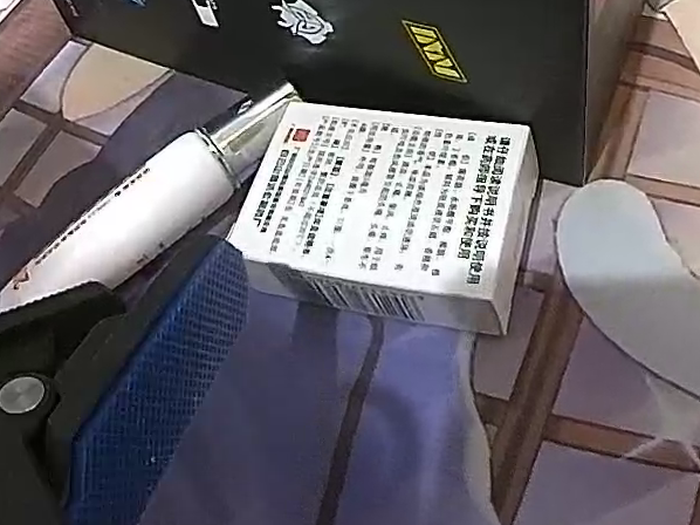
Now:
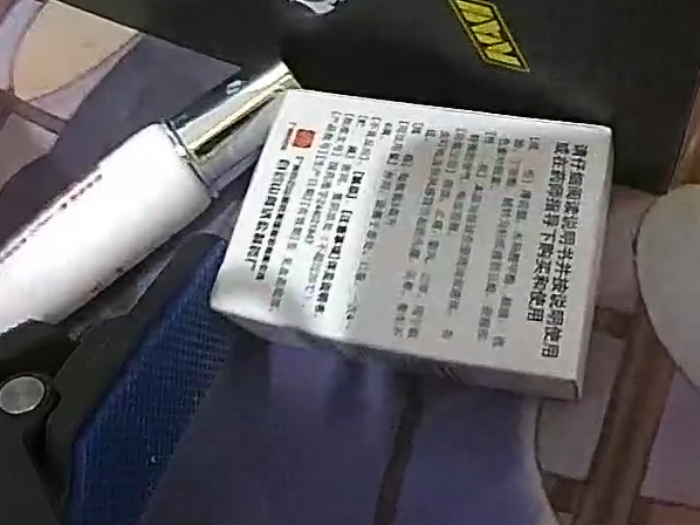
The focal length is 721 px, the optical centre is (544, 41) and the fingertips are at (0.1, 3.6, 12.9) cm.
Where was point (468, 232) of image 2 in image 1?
[418, 197]
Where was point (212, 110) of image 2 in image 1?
[232, 122]
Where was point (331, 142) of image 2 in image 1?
[321, 137]
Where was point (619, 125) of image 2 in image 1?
[537, 126]
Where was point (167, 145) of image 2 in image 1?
[201, 146]
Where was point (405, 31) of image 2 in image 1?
[378, 55]
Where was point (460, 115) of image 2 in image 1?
[417, 118]
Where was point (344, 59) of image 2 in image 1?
[332, 79]
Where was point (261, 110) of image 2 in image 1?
[269, 119]
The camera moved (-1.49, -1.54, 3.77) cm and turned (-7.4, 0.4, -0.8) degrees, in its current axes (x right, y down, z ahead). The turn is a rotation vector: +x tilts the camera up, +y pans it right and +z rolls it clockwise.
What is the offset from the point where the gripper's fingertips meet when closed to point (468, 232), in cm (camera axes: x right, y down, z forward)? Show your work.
In image 1: (418, 197)
Lens distortion: small
Without the rotation = (418, 197) rotated by (7.4, -0.4, 0.8) degrees = (414, 100)
Shift in y = 100 - 232 = -132 px
Pixels from centre = 100 - 41 = 59 px
Depth = (focal length · move down - pixels from centre · move ahead) / shift = (721 · (-1.54) - 59 · 3.77) / (-132) = (-1110.34 - 222.43) / (-132) = -1332.77 / (-132) = 10.1 cm
Right of the camera = (x - centre x) · depth / focal length = (468 - 544) · 10.1 / 721 = -1.1 cm
Down from the camera = (y - centre y) · depth / focal length = (232 - 41) · 10.1 / 721 = 2.7 cm
From the fingertips = (right, down, depth) - fingertips = (-1.1, 2.7, 10.1) - (0.1, 3.6, 12.9) = (-1.2, -0.9, -2.8) cm
Would closing now pinch that exact spot? maybe
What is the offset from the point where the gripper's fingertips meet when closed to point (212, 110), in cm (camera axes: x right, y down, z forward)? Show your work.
In image 1: (232, 122)
Lens distortion: large, but it has little effect on this depth
Without the rotation = (232, 122) rotated by (7.4, -0.4, 0.8) degrees = (227, 24)
Shift in y = 24 - 110 = -86 px
Pixels from centre = 24 - 41 = -17 px
Depth = (focal length · move down - pixels from centre · move ahead) / shift = (721 · (-1.54) - (-17) · 3.77) / (-86) = (-1110.34 - (-64.09)) / (-86) = -1046.25 / (-86) = 12.2 cm
Right of the camera ≈ -6.1 cm
Down from the camera ≈ 1.3 cm
From the fingertips = (right, down, depth) - fingertips = (-6.1, 1.3, 12.2) - (0.1, 3.6, 12.9) = (-6.2, -2.3, -0.7) cm
Would closing now pinch that exact spot? no
